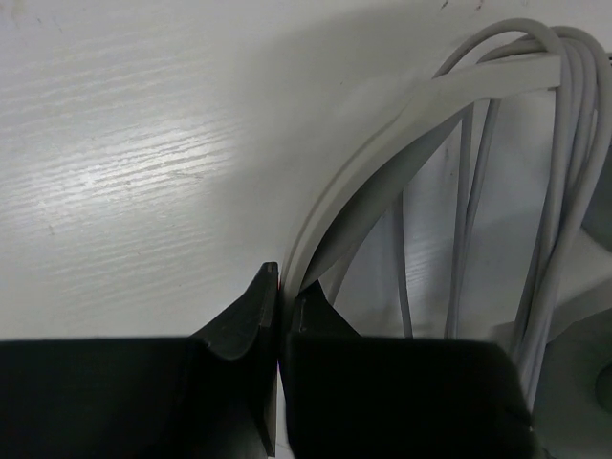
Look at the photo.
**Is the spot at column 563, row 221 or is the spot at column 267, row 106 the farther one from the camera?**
spot at column 267, row 106

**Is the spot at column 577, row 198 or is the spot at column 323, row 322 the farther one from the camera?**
spot at column 577, row 198

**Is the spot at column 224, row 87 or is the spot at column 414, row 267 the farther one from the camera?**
spot at column 414, row 267

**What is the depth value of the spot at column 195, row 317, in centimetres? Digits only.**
18.6

